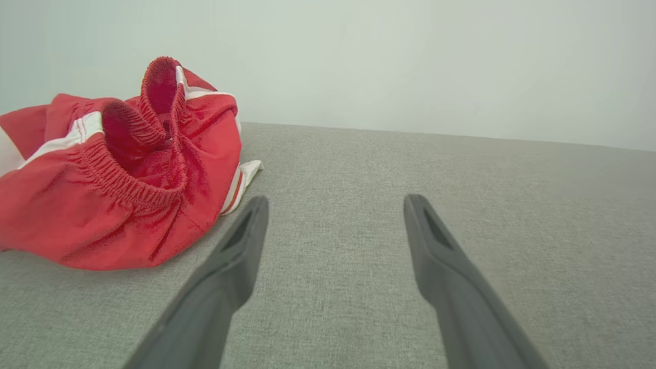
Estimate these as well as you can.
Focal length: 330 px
**Report the depth value at point (484, 365). Measure in centimeters.**
approximately 5.9cm

**Which is further off, point (409, 340) or point (456, 297)?**
point (409, 340)

**depth from camera for point (138, 209)
Measure in centimeters.**
approximately 21.4cm

**Distance of point (567, 319) from the lens (centimeters)?**
approximately 21.2cm

**Could you estimate how far point (149, 261) is from the camera (centimeters)?**
approximately 22.2cm

**What's the depth of point (12, 134) in this frame (centimeters)?**
approximately 23.6cm

